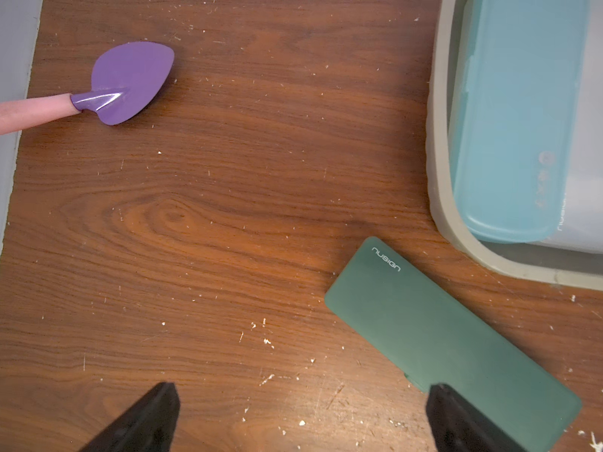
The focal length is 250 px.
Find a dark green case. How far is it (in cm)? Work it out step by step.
Position in the image: (449, 340)
Opposite edges: (421, 391), (479, 317)
Apparent size = sqrt((479 - 421)**2 + (391 - 317)**2) = 94 px
Physical size ~ 7.1 cm
Depth = focal length * physical size / apparent size = 250 * 7.1 / 94 = 18.9 cm
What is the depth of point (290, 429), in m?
0.231
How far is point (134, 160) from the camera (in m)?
0.259
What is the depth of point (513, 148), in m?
0.184
